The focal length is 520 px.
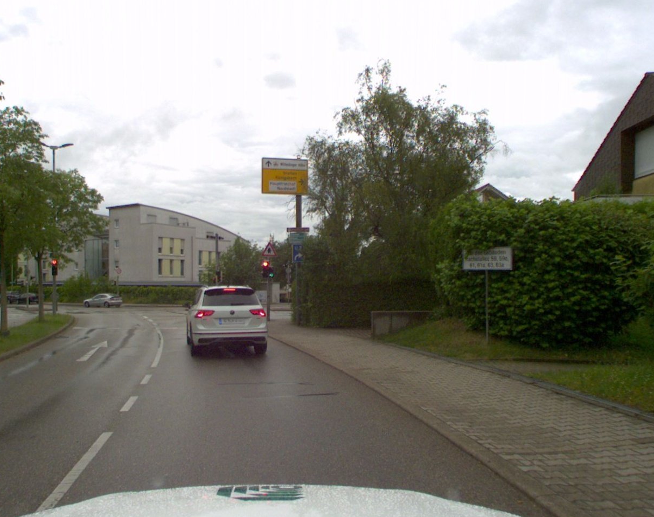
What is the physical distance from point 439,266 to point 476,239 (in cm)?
103

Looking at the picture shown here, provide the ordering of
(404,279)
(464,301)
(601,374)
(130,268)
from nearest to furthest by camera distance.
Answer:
(601,374), (464,301), (404,279), (130,268)

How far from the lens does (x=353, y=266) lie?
19.0 metres

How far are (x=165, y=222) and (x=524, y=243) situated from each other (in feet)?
210

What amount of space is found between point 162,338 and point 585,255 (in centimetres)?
1197

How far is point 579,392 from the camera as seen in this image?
7176mm

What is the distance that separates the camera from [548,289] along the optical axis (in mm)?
10606

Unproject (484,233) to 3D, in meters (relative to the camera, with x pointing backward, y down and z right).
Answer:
(-10.82, -0.46, 2.97)

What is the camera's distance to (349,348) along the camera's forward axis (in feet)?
42.3

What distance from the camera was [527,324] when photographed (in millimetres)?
10679

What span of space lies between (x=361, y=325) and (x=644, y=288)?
12635 mm

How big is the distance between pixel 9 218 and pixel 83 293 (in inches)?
2075

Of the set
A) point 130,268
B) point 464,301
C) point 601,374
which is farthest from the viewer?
point 130,268

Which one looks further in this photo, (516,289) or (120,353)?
(120,353)

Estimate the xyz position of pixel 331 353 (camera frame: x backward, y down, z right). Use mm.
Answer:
(-11922, 2143, 7)

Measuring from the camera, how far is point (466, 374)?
8.86 m

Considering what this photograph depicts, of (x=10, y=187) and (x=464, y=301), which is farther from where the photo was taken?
(x=10, y=187)

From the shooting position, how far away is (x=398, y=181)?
19.4 meters

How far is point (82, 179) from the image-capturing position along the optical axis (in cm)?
2112

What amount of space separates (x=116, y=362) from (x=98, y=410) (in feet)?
15.0

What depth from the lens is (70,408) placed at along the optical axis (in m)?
6.55

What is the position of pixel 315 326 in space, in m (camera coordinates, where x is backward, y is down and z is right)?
(-20.21, 2.61, -0.55)

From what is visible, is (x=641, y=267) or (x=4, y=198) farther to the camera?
(x=4, y=198)
